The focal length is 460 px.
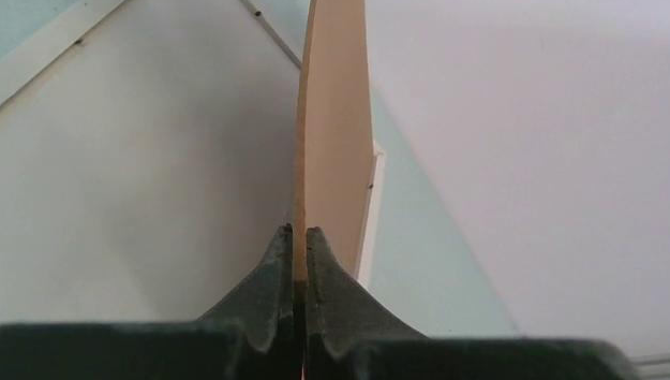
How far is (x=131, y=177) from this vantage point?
0.312m

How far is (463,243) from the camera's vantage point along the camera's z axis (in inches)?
30.38

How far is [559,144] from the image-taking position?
0.659 m

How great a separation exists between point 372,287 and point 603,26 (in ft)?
1.376

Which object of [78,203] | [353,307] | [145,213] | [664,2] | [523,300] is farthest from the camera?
[523,300]

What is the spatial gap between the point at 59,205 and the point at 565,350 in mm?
295

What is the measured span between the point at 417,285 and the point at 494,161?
23.6cm

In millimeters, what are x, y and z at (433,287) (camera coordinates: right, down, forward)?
(131, 129, 629)

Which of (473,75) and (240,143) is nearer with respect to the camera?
(240,143)

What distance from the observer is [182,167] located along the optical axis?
0.351m

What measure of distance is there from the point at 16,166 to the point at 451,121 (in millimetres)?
573

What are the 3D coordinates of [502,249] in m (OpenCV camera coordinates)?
(0.270, 0.096, 0.770)

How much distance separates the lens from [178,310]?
0.995ft

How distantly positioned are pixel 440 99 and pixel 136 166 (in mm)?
482

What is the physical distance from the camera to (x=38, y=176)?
26.2cm

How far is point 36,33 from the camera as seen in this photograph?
0.953ft

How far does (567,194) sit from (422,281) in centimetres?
26.2

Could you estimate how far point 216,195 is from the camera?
1.198 ft

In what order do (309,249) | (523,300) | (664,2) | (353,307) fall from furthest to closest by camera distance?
1. (523,300)
2. (664,2)
3. (309,249)
4. (353,307)

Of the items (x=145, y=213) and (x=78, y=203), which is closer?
(x=78, y=203)

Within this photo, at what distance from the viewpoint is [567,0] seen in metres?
0.573

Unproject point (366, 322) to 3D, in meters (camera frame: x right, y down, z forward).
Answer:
(0.005, 0.022, 0.078)

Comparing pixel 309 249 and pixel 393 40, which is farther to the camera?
pixel 393 40
